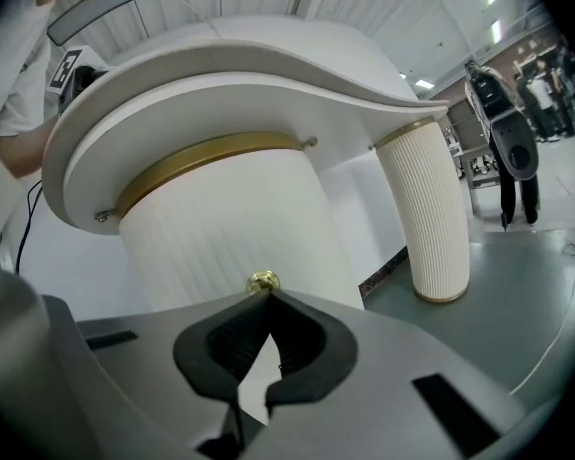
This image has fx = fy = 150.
Between the spot at column 372, row 266 and the spot at column 334, row 85, the nearer to the camera turns out to be the spot at column 334, row 85.
From the lens, the spot at column 322, row 177 is about 78 centimeters away.
The distance of the spot at column 372, row 266 from the spot at column 389, row 100 is about 86 centimeters.
Relative to the camera, the spot at column 349, row 218 sits at a depth of 82 centimeters.
From the look of it, the spot at column 343, row 190 is 81 centimeters from the camera.
In this image, the depth of the spot at column 389, row 100 is roughly 20 centimeters.
The 3D distance between the spot at column 343, row 190 and the spot at column 322, row 177 comes to 14 centimeters.
